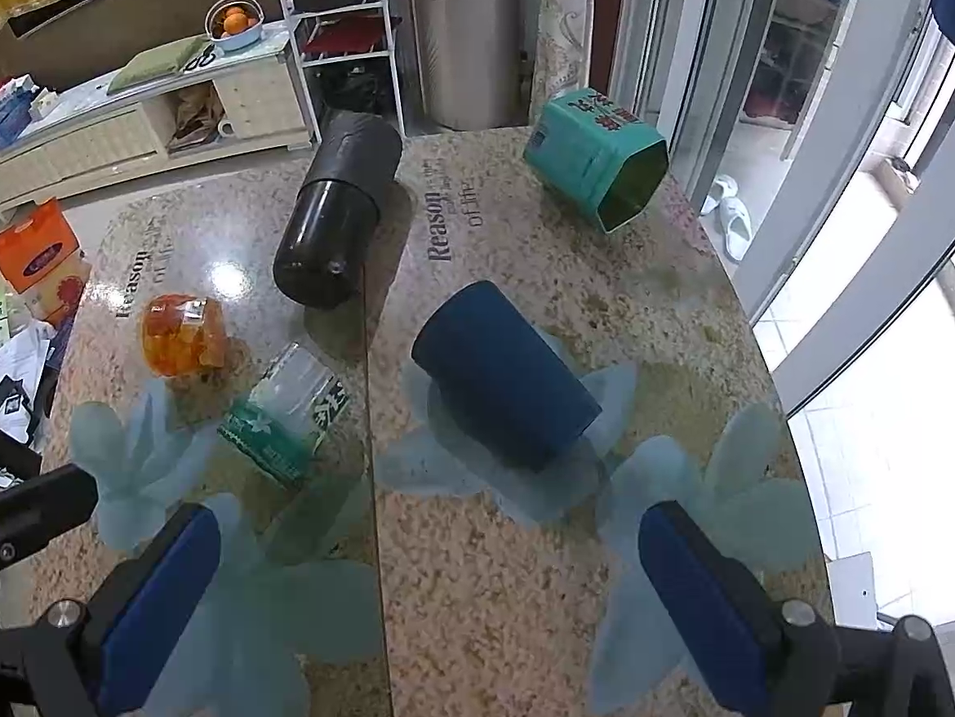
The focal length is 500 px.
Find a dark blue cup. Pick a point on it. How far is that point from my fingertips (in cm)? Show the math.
Where the fingertips would meet: pixel (435, 500), depth ≈ 12.9 cm
Dark blue cup: pixel (510, 392), depth ≈ 29.7 cm
Ahead = object depth − fingertip depth = 29.7 − 12.9 = 16.8 cm
Right of the fingertips ≈ 4.6 cm
Down from the fingertips ≈ -1.8 cm
Straight-line distance = √(ahead² + right² + down²) = √(16.8² + 4.6² + (-1.8)²) = 17.5 cm
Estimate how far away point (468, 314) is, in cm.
30.8
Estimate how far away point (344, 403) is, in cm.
33.6
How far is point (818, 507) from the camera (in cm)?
97.0
